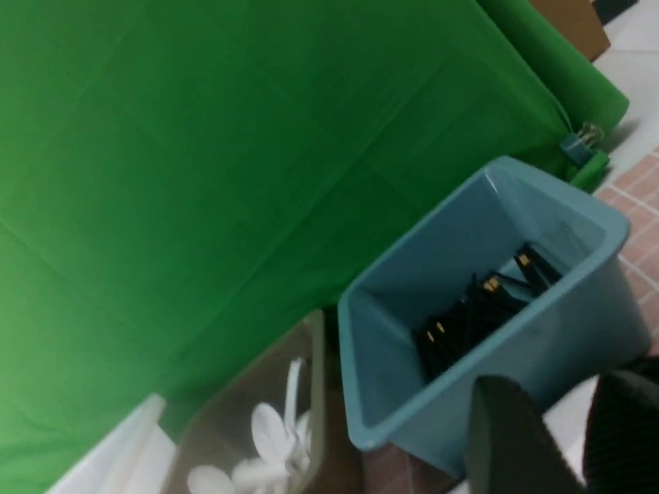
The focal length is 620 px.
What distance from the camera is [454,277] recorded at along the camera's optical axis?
667mm

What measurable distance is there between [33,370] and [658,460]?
76.5cm

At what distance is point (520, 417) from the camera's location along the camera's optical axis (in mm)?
94

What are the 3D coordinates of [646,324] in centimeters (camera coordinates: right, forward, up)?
(21.2, 42.1, -5.2)

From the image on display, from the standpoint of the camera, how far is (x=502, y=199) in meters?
0.635

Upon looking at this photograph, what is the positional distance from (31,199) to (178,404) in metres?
0.289

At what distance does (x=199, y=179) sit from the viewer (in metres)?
0.656

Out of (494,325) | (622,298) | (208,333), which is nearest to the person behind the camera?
(622,298)

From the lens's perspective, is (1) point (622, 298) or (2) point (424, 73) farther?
(2) point (424, 73)

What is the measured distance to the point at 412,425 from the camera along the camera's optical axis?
1.358 feet

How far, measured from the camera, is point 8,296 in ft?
2.287

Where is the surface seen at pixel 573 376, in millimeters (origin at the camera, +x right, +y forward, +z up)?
(165, 422, -88)

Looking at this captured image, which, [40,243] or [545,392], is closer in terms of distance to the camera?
[545,392]

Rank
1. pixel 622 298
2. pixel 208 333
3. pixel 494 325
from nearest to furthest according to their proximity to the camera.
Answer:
pixel 622 298
pixel 494 325
pixel 208 333

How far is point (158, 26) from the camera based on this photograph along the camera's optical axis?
599 millimetres

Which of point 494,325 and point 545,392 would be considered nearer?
point 545,392

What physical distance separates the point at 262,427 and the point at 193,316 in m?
0.170

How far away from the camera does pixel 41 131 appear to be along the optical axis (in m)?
0.633

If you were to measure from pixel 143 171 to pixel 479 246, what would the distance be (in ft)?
1.183

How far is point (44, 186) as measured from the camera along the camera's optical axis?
0.653 m

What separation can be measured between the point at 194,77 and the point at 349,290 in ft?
0.881

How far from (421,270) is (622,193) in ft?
0.680

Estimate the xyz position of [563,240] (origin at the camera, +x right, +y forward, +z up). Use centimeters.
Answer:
(19.9, 53.3, 0.5)
